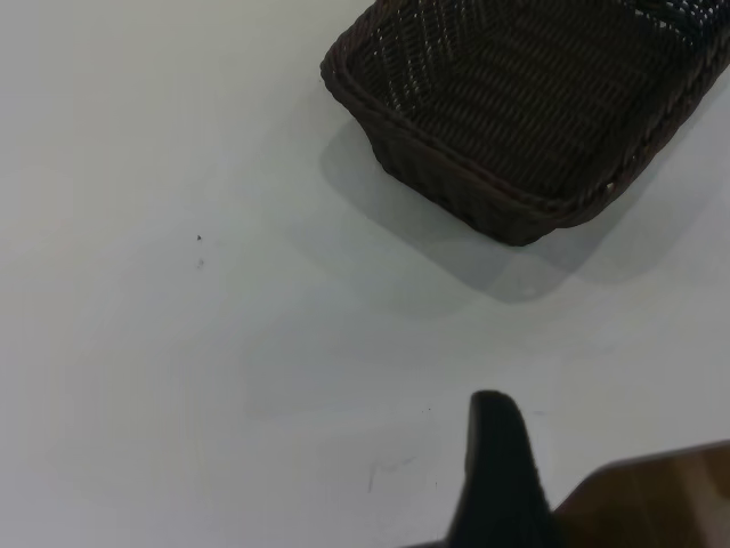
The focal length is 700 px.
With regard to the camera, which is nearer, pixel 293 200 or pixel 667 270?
pixel 667 270

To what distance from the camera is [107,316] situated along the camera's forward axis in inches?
18.64

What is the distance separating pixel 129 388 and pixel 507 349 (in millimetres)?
242

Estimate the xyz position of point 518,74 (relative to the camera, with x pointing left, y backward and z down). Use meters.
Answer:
(-0.109, -0.527, -0.156)

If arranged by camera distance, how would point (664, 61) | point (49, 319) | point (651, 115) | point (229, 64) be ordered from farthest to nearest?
point (229, 64), point (664, 61), point (49, 319), point (651, 115)

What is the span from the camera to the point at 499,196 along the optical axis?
39.1cm

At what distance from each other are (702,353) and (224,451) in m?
0.30

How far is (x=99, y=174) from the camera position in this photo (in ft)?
1.73

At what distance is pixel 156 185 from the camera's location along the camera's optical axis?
0.52m

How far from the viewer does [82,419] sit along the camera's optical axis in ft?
1.45

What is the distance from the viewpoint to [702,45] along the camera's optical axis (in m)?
0.52

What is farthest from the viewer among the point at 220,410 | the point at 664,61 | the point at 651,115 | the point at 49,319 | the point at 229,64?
the point at 229,64

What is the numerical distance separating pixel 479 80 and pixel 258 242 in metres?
0.20

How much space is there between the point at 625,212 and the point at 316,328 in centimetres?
22.8

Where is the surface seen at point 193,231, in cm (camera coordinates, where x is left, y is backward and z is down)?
(12.9, -50.1, -3.7)

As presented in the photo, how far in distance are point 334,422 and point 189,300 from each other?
0.437 ft

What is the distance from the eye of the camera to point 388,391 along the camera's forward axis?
1.438ft

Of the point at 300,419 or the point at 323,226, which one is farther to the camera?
the point at 323,226

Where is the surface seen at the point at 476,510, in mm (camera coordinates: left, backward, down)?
(-13, -89, 29)

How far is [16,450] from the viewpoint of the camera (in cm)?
43.5

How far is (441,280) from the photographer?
47.3 cm

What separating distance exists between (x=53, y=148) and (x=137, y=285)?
146 millimetres

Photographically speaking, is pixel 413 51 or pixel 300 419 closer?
pixel 300 419
